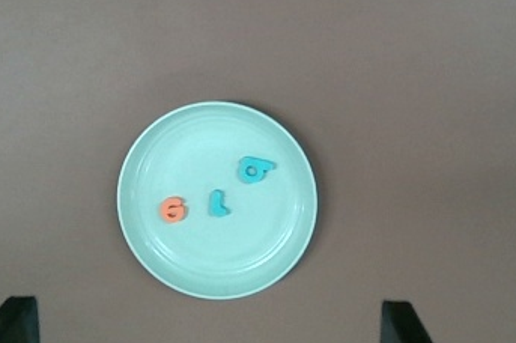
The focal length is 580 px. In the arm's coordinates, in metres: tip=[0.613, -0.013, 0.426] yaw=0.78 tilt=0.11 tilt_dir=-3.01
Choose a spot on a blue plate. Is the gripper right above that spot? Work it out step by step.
Blue plate: at (244, 233)
Where the gripper would land: (275, 140)
Error right in the picture ≈ -0.033 m
Error up in the picture ≈ -0.096 m
Picture right, in the arm's axes = (cos(yaw), sin(yaw)) = (cos(0.78), sin(0.78)) = (0.711, 0.703)
Picture up, in the arm's axes = (-sin(yaw), cos(yaw)) = (-0.703, 0.711)
Move = error right · picture right + error up · picture up = -0.033 · (0.711, 0.703) + (-0.096) · (-0.703, 0.711) = (0.044, -0.091) m
Target = tip + move = (0.613, -0.013) + (0.044, -0.091) = (0.657, -0.104) m
Length of the move = √(0.044² + (-0.091)²) = 0.101 m
Lined up (within 0.02 m)? 0.101 ≥ 0.02, so no
